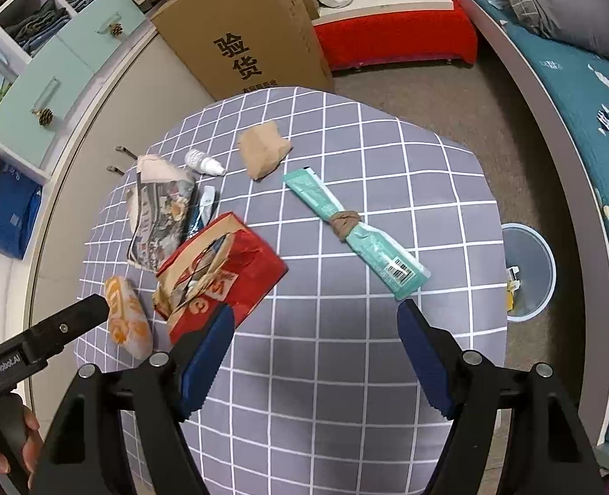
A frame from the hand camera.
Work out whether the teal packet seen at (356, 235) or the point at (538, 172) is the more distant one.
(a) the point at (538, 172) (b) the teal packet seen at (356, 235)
a
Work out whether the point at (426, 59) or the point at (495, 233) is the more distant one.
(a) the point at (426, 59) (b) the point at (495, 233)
a
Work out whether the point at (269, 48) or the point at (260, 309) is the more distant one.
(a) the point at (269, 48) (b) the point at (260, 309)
a
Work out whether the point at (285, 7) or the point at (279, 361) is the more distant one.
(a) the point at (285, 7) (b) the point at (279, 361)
a
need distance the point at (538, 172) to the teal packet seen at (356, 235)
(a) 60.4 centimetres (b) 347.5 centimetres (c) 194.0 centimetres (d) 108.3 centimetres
d
